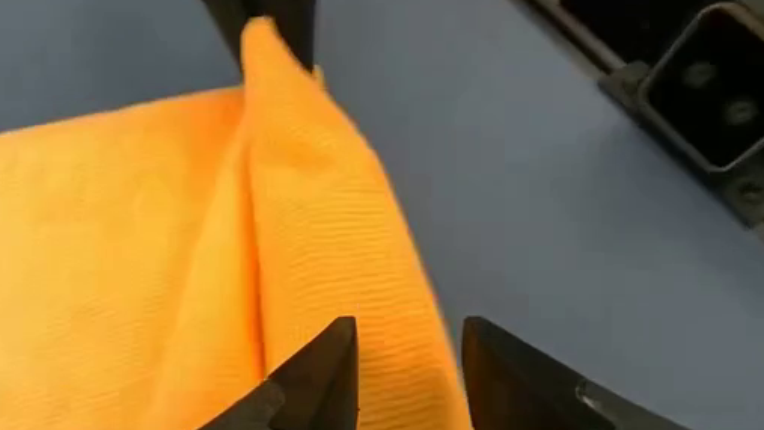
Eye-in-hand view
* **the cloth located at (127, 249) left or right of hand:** left
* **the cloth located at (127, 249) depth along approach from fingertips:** 5.9cm
